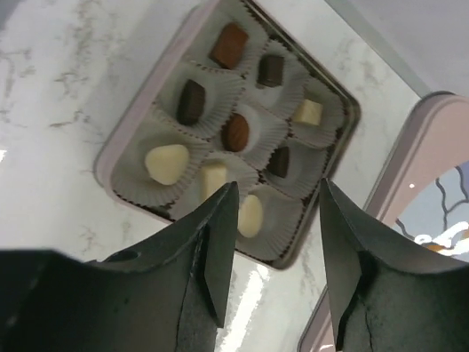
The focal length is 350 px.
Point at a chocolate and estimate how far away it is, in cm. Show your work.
Location: (227, 50)
Edges: (220, 66), (240, 27)
Size in the image = √((240 − 220)² + (66 − 27)²) = 44 px
Physical size ≈ 3.9 cm
Distance from the camera = focal length × physical size ÷ size in the image = 350 × 3.9 ÷ 44 = 31.0 cm
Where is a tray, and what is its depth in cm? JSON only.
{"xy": [313, 146], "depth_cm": 35.0}
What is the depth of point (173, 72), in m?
0.271
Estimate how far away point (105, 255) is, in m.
0.276
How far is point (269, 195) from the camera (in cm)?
33.9
